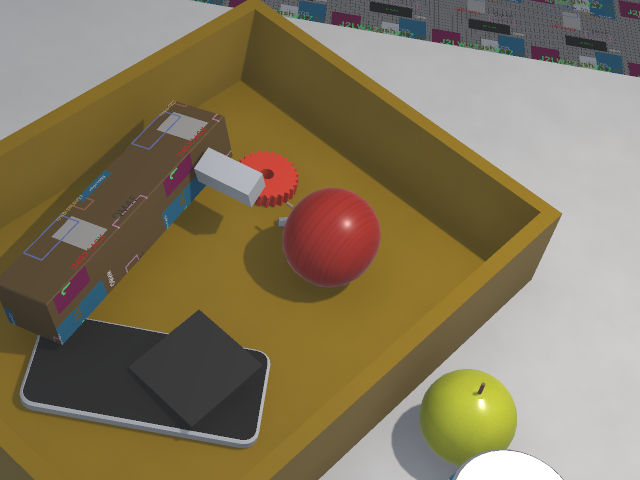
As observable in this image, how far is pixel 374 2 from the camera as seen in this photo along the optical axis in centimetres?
231.5

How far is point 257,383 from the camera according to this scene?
31.77 inches

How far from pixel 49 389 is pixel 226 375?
0.11 meters

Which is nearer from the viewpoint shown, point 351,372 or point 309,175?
point 351,372

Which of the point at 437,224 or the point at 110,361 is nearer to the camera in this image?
the point at 110,361

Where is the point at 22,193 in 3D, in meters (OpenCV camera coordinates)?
(-0.209, -0.033, 0.861)

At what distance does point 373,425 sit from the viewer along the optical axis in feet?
2.65

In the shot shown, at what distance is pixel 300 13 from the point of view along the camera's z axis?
7.408ft

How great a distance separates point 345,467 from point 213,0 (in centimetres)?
158.0

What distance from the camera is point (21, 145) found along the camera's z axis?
0.82 meters

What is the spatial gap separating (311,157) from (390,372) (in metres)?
0.26

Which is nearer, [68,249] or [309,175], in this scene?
[68,249]

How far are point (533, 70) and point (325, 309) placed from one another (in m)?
0.35

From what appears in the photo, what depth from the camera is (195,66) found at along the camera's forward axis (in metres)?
0.94

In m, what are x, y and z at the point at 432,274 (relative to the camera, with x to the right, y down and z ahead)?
(0.083, 0.025, 0.904)

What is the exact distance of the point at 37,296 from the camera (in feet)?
2.53

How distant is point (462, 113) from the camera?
1029 mm

